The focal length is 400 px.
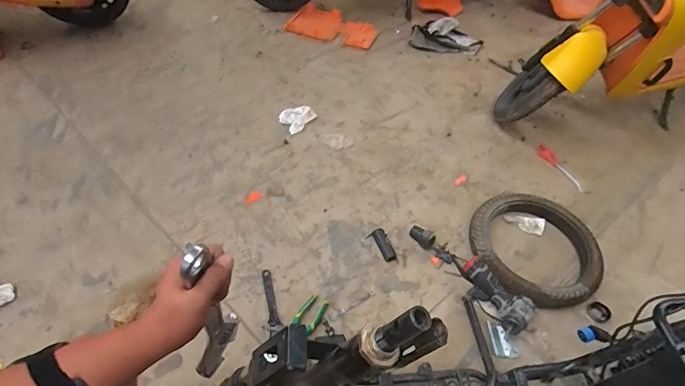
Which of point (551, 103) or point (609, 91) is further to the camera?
point (551, 103)

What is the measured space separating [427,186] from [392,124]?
0.317 m

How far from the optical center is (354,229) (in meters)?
1.190

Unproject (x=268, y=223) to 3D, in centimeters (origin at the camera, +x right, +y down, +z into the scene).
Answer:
(-22.1, 9.0, 118.3)

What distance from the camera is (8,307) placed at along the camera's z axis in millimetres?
936

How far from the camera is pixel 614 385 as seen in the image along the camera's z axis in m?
0.714

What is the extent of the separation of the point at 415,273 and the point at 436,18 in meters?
1.465

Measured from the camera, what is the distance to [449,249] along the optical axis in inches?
46.04

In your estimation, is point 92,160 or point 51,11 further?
point 51,11

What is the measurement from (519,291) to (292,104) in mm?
1011

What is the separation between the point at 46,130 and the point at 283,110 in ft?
2.558

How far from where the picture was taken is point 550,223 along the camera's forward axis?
1.237 meters

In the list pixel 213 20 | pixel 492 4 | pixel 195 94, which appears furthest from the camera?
pixel 492 4

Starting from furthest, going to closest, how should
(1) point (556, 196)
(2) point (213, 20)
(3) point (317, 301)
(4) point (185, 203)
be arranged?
(2) point (213, 20) → (1) point (556, 196) → (4) point (185, 203) → (3) point (317, 301)

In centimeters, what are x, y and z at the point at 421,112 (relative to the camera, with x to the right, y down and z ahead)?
(30.9, -31.4, 154.6)

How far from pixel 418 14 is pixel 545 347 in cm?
167.1

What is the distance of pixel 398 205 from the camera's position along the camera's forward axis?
125.1 centimetres

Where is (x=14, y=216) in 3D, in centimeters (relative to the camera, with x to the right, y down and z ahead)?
(-92.4, 6.6, 111.9)

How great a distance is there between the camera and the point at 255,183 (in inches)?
50.04

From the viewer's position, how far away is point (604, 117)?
5.165 feet

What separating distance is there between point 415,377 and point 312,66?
1292mm

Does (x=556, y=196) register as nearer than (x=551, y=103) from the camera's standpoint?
Yes

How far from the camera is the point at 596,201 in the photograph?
1316 millimetres
